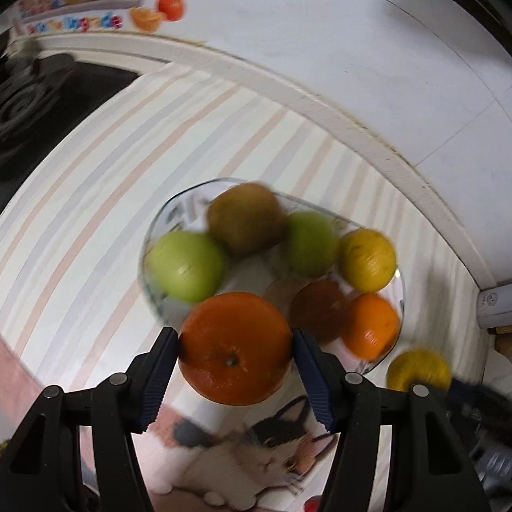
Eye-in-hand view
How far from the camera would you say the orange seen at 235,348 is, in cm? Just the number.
10.5

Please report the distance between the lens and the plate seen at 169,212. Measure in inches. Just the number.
8.2

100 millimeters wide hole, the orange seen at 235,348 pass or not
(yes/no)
Yes

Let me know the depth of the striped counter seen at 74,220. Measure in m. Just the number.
0.217

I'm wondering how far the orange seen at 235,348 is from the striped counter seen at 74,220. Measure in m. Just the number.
0.224

